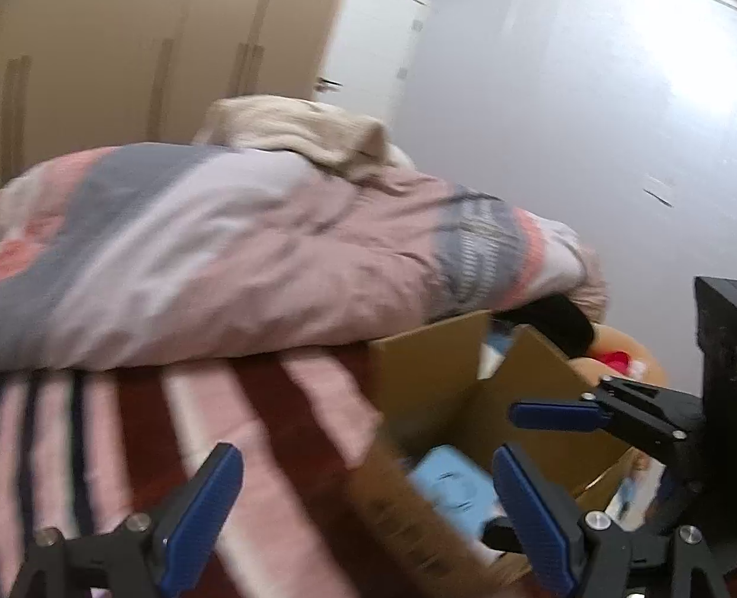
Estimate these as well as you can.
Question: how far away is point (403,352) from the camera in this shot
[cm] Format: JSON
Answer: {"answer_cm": 25.6}

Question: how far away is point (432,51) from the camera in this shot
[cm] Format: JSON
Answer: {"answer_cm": 240.9}

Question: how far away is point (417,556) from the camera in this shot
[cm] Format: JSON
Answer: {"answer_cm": 23.5}

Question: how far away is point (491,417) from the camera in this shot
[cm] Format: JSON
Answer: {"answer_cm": 33.2}

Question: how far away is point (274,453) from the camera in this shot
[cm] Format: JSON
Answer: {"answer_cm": 32.7}

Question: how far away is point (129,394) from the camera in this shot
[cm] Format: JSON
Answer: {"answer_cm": 34.5}

